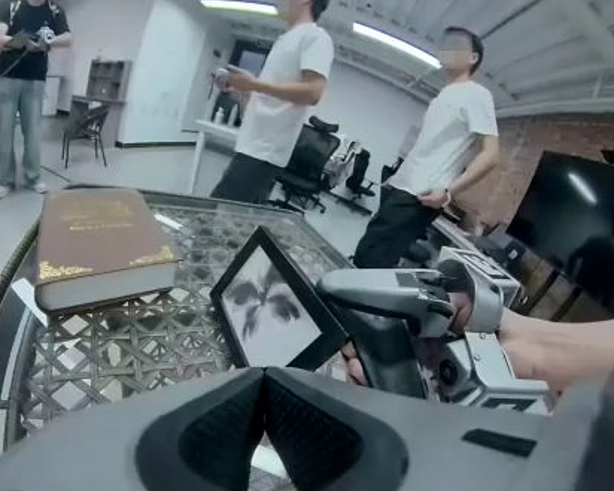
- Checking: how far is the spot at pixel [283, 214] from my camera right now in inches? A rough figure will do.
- Approx. 26 in
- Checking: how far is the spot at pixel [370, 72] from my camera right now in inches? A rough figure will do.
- Approx. 146 in
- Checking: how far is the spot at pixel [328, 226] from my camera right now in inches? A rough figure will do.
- Approx. 120 in
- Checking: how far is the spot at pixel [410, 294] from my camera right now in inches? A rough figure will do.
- Approx. 6 in
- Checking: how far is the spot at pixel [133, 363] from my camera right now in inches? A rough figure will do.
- Approx. 6 in
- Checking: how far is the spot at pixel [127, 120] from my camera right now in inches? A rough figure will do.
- Approx. 96 in
